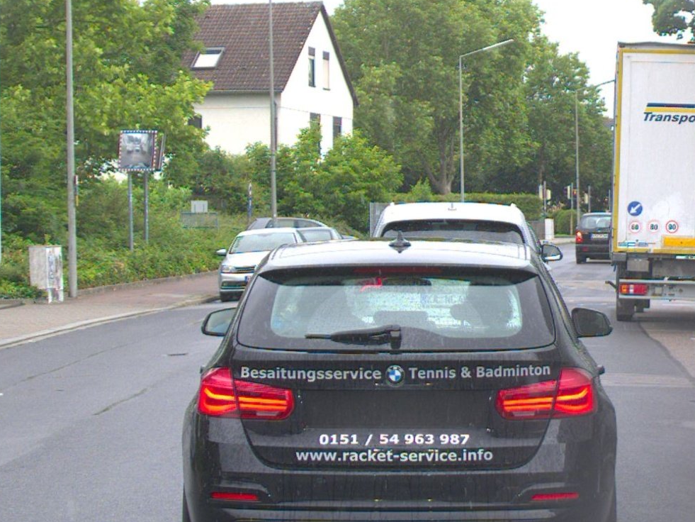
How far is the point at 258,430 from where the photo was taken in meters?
9.20

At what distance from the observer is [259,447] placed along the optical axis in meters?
9.13

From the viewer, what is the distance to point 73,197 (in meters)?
51.6

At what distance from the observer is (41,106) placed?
54.3 metres

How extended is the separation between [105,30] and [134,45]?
5862mm

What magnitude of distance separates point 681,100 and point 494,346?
23132 mm

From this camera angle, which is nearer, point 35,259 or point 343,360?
point 343,360

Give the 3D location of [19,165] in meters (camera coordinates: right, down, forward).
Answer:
(-6.08, -1.75, 45.29)

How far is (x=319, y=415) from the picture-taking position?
9.21 m

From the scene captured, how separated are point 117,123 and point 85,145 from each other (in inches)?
40.9

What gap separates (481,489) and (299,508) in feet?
2.25

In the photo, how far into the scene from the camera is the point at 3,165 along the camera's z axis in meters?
45.3

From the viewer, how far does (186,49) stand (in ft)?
214

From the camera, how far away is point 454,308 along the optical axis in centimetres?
917

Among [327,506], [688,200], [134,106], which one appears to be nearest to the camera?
[327,506]

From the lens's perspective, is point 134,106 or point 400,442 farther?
point 134,106

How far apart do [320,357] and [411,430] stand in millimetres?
444

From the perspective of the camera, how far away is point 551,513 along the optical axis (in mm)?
8696

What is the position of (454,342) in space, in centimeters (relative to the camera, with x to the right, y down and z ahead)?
(41, 30, 918)

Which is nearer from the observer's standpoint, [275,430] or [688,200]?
[275,430]

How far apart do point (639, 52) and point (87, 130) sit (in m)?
24.8

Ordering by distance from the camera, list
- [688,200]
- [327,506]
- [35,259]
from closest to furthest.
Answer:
[327,506] → [688,200] → [35,259]

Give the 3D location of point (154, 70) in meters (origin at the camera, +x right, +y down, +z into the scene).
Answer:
(-5.06, -4.96, 64.00)
